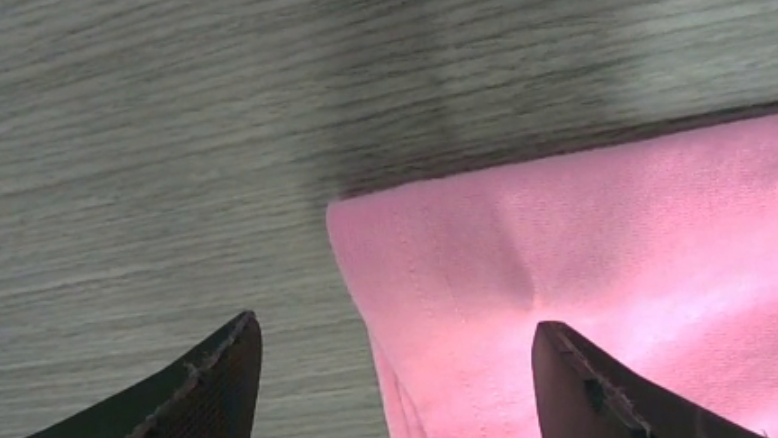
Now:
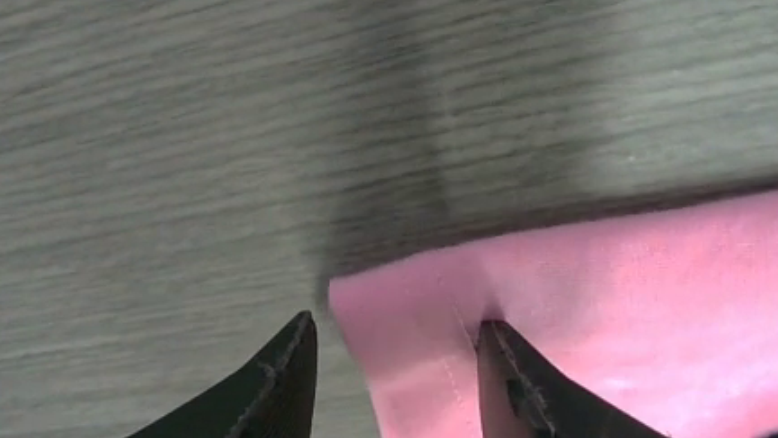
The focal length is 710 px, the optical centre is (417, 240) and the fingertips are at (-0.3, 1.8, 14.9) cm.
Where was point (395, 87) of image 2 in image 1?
[404, 23]
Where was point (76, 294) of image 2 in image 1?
[112, 224]
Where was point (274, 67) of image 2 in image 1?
[298, 6]
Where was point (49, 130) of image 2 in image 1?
[94, 67]
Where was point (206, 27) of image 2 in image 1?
out of view
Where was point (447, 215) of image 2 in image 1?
[450, 141]
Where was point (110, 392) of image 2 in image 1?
[140, 319]
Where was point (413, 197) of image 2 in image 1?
[418, 125]
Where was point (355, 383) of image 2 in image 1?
[358, 309]
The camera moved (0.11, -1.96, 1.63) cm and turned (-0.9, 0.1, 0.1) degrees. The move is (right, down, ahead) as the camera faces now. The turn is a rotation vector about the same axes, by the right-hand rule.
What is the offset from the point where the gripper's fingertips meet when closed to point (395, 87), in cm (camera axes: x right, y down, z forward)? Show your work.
In image 1: (404, 23)
Lens distortion: small
Without the rotation = (404, 23) rotated by (0.9, -0.1, -0.1) degrees = (402, 11)
Shift in y = 11 - 87 = -76 px
Pixels from centre = 11 - 240 = -229 px
Depth = (focal length × move down - pixels from centre × move ahead) / shift = (710 × (-1.96) - (-229) × 1.63) / (-76) = (-1391.6 - (-373.27)) / (-76) = -1018.33 / (-76) = 13.4 cm
Right of the camera = (x - centre x) × depth / focal length = (395 - 417) × 13.4 / 710 = -0.4 cm
Down from the camera = (y - centre y) × depth / focal length = (87 - 240) × 13.4 / 710 = -2.9 cm
Offset = (right, down, depth) - fingertips = (-0.4, -2.9, 13.4) - (-0.3, 1.8, 14.9) = (-0.1, -4.7, -1.5) cm
Between the fingers? no
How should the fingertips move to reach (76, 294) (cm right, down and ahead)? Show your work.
In image 1: (112, 224)
Lens distortion: small
Without the rotation = (112, 224) rotated by (0.9, -0.1, -0.1) degrees = (110, 213)
Shift in y = 213 - 294 = -81 px
Pixels from centre = 213 - 240 = -27 px
Depth = (focal length × move down - pixels from centre × move ahead) / shift = (710 × (-1.96) - (-27) × 1.63) / (-81) = (-1391.6 - (-44.01)) / (-81) = -1347.59 / (-81) = 16.6 cm
Right of the camera = (x - centre x) × depth / focal length = (76 - 417) × 16.6 / 710 = -8.0 cm
Down from the camera = (y - centre y) × depth / focal length = (294 - 240) × 16.6 / 710 = 1.3 cm
Offset = (right, down, depth) - fingertips = (-8.0, 1.3, 16.6) - (-0.3, 1.8, 14.9) = (-7.7, -0.5, 1.7) cm
Between the fingers? no
